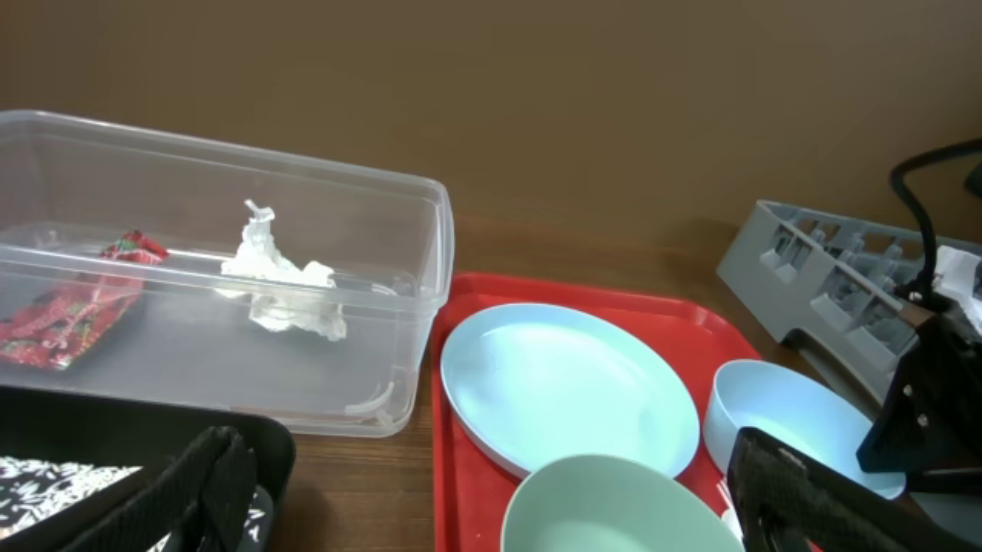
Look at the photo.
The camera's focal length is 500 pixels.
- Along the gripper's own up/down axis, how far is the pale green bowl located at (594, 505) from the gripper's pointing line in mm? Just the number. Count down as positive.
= 156
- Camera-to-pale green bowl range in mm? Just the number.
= 268
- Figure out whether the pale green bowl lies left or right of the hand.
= right
